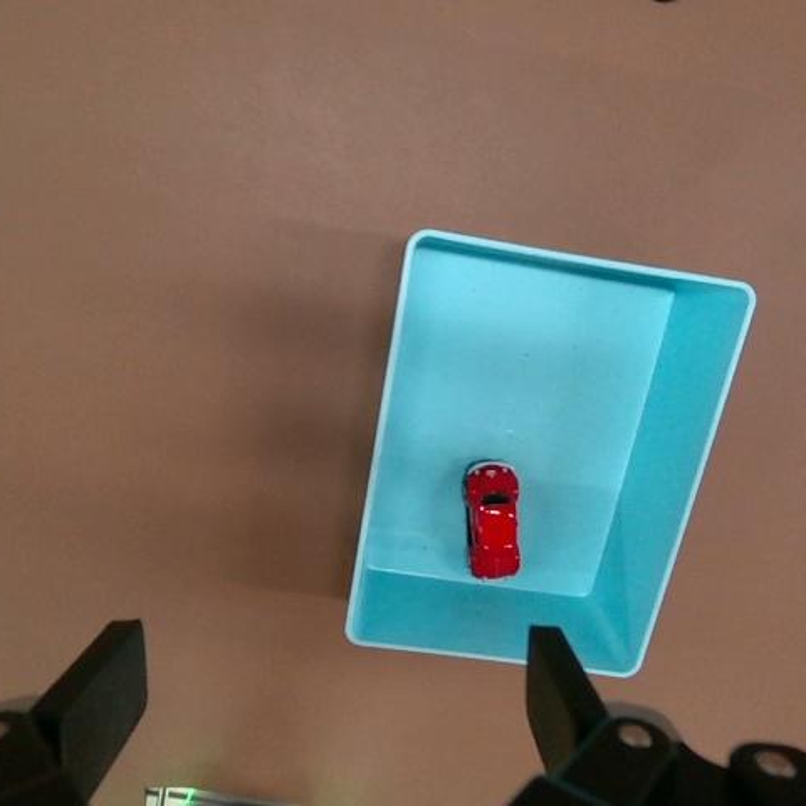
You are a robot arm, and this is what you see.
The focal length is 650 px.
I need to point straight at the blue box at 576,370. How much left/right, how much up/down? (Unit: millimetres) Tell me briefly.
Slide 177 millimetres right and 44 millimetres up.
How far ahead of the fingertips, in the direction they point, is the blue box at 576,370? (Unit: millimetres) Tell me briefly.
That'd be 395 millimetres.
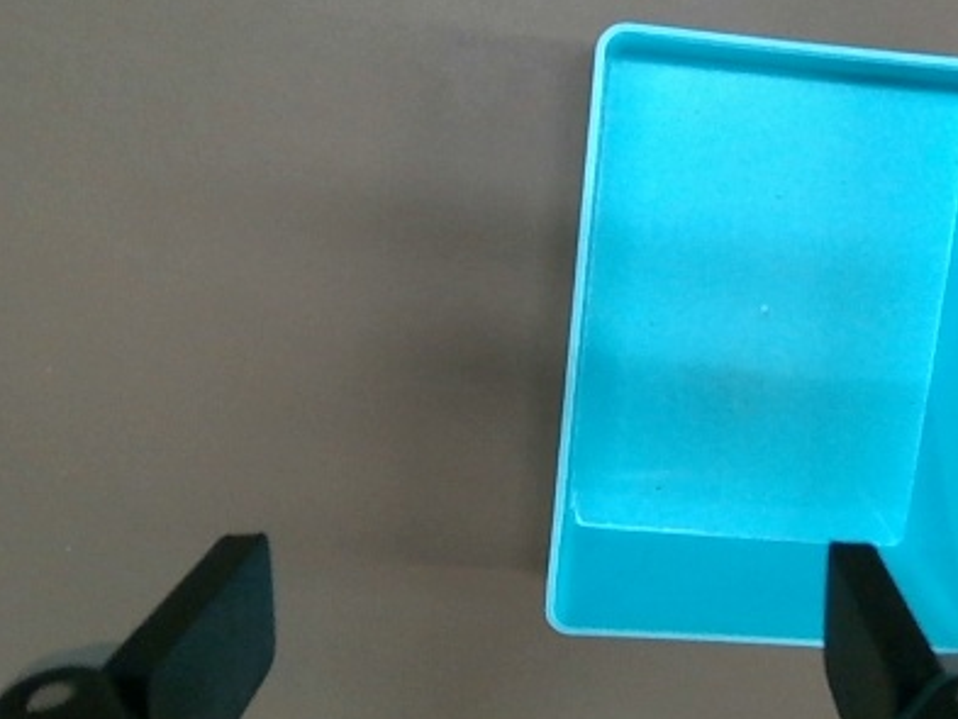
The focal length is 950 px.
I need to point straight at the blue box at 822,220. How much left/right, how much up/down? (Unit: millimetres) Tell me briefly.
Slide 137 millimetres right and 14 millimetres up.
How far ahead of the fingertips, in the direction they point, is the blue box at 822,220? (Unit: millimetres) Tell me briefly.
That'd be 410 millimetres.
